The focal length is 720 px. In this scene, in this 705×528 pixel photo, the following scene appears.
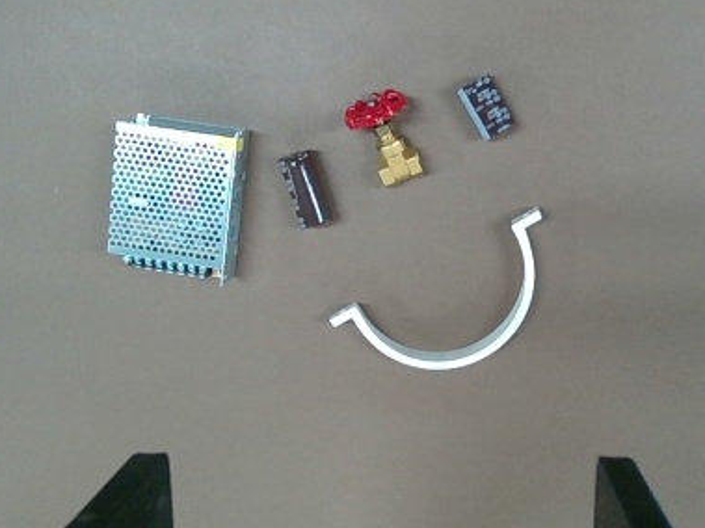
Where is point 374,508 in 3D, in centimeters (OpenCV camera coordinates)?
(2.2, 22.4, 67.7)

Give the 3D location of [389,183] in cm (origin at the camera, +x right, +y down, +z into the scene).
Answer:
(3.1, -6.7, 59.0)

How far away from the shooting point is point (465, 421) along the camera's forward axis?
646 mm

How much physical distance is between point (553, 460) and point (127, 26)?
0.527 metres

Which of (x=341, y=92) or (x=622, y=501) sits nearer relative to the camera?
(x=622, y=501)

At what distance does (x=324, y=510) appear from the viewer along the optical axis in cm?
68.4

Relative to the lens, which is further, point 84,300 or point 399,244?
point 84,300

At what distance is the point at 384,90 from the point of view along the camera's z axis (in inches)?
23.42

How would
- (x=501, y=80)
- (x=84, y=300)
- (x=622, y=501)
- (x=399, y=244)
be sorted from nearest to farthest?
(x=622, y=501) → (x=501, y=80) → (x=399, y=244) → (x=84, y=300)

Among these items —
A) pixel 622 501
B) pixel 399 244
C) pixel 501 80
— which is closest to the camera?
pixel 622 501

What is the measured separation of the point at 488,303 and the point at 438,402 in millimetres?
101

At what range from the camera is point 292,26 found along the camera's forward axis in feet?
1.949

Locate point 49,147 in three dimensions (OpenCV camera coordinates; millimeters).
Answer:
(-260, -101, 645)

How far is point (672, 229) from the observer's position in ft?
1.920

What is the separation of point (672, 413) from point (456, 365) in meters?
0.199

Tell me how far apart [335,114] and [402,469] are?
32.3cm

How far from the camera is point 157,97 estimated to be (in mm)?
623

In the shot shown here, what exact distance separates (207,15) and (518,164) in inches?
11.28

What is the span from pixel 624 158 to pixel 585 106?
2.16 inches

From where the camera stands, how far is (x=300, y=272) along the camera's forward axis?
0.638 meters

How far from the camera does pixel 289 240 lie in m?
0.633

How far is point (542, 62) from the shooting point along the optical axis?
0.571 meters

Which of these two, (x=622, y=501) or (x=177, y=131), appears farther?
(x=177, y=131)
